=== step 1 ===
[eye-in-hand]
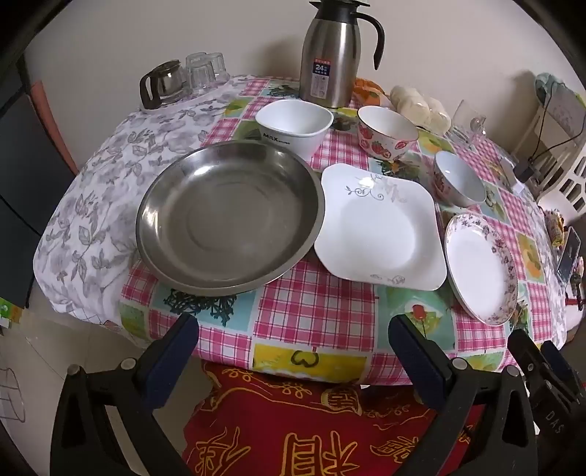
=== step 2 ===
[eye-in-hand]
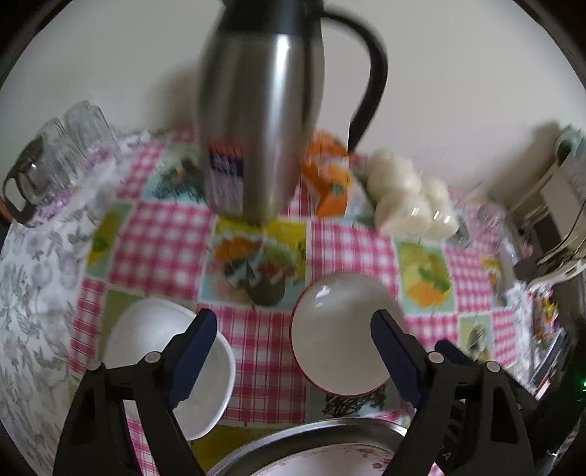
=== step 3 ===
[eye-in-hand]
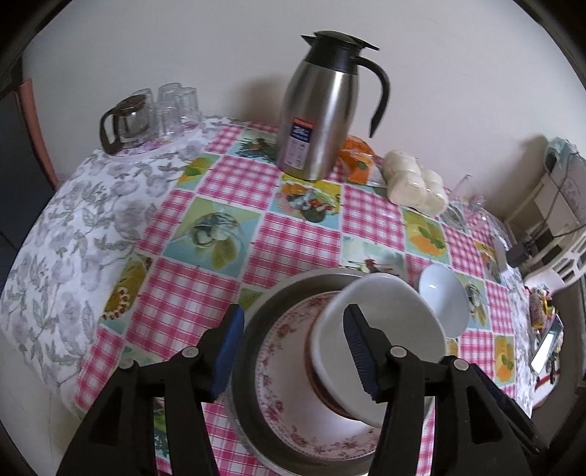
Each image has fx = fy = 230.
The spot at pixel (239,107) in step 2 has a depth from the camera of 0.146 m.
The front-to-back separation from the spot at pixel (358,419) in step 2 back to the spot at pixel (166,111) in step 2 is 0.163 m.
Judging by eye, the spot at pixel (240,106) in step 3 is 0.479 m from the camera.
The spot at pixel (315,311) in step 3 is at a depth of 0.227 m.
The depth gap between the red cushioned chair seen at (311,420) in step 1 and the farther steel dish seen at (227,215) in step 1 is 0.121 m.
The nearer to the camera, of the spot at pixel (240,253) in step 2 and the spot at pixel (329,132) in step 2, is the spot at pixel (240,253) in step 2.
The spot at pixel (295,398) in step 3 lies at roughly 0.186 m from the camera.
